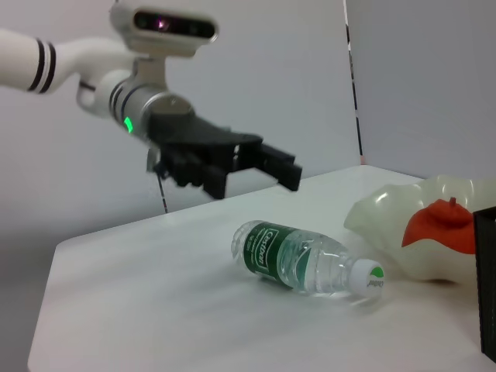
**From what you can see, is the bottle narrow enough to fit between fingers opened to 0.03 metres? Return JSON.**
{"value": false}

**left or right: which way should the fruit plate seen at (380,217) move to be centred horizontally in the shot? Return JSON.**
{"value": "left"}

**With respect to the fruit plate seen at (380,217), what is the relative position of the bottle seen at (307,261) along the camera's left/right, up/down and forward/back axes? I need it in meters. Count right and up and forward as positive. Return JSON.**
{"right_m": -0.099, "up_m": -0.036, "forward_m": -0.109}

